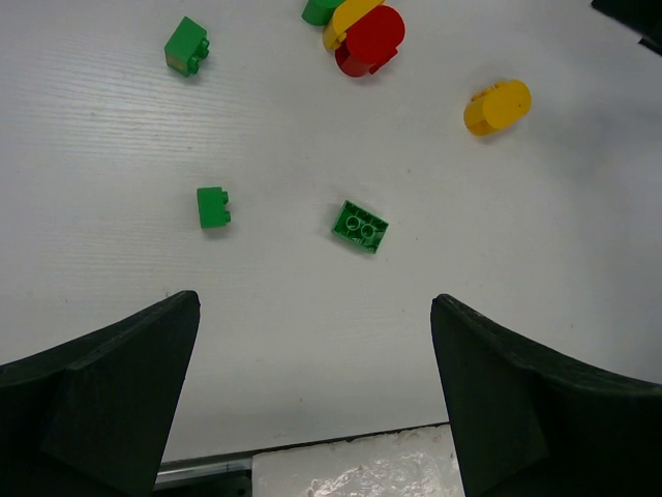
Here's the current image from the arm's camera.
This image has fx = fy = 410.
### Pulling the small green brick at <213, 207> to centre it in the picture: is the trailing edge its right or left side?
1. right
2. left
2

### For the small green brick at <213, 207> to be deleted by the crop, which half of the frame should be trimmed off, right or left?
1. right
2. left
2

